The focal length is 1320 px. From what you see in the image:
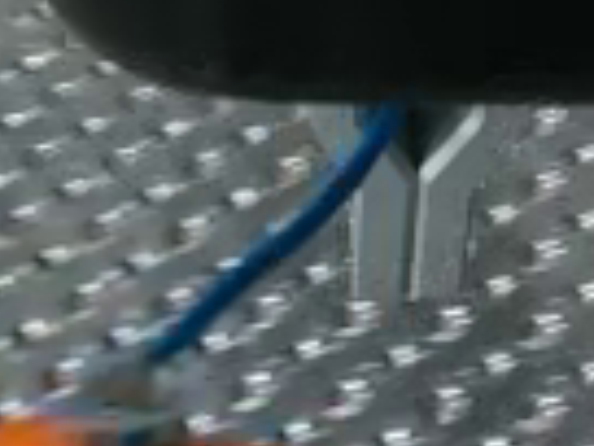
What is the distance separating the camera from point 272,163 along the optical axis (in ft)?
1.04

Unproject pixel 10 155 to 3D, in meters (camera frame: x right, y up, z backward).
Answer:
(-0.069, 0.016, -0.321)

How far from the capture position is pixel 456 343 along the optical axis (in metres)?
0.28

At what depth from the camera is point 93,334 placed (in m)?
0.29

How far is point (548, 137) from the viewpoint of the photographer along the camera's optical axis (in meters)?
0.32

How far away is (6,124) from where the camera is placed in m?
0.33

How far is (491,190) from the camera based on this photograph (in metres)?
0.31

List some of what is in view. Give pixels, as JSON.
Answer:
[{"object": "blue cable", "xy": [272, 255]}]

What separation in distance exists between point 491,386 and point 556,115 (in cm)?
7.8

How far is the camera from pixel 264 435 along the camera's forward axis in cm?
27.2

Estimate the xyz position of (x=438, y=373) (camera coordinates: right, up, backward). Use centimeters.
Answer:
(3.0, -3.2, -27.9)

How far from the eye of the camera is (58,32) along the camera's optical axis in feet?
1.14
